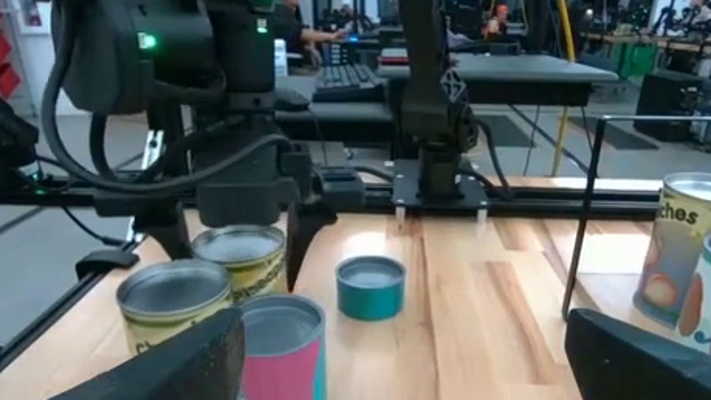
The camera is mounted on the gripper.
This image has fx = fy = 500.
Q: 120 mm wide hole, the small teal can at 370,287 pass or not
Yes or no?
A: Yes.
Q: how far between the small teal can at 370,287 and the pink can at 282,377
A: 173 mm.
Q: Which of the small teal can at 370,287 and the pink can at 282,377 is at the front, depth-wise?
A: The pink can.
